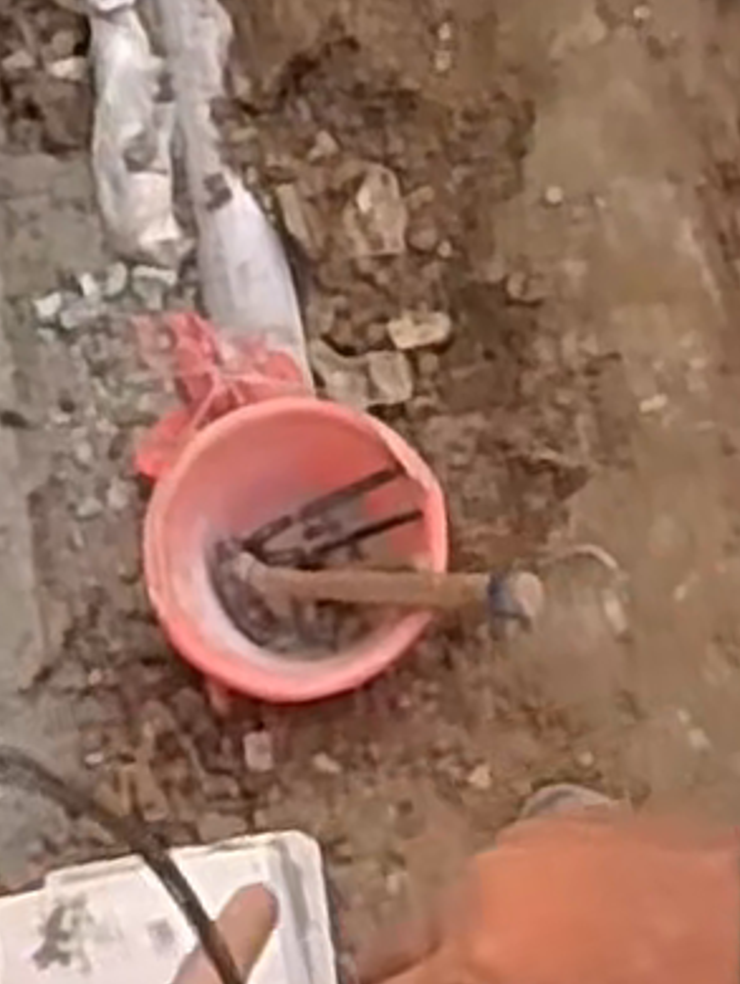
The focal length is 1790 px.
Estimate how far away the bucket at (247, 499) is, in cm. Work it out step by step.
Edges: (294, 396), (294, 705)
True size ~ 25.6 cm
Size in pixels = 705 - 396 = 309 px
Distance from the camera = focal length * true size / size in pixels = 1790 * 25.6 / 309 = 148.3 cm
